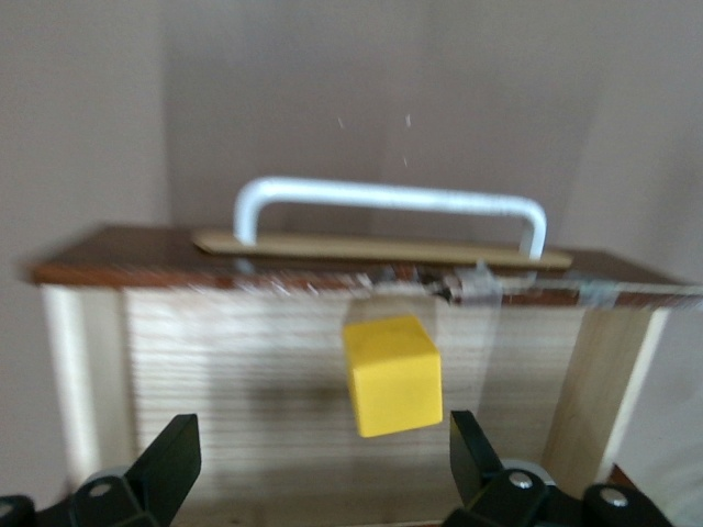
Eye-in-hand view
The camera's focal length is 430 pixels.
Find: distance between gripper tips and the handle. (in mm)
108 millimeters.

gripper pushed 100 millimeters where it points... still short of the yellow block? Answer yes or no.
No.

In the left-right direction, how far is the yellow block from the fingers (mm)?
32 millimeters to the right.

